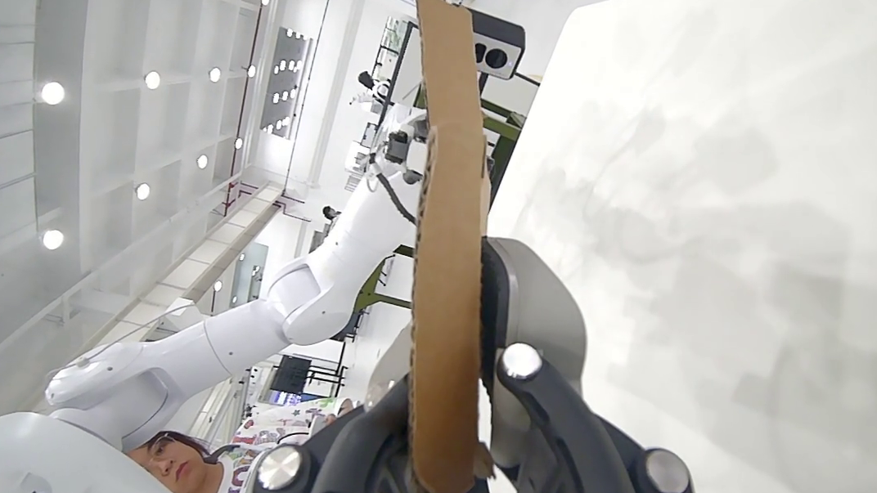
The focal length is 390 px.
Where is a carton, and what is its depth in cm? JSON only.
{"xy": [449, 179], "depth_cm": 9.5}
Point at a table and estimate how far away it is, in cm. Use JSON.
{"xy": [754, 179], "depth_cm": 24.7}
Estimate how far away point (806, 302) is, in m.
0.20
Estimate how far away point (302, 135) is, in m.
5.54
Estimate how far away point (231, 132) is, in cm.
547.7
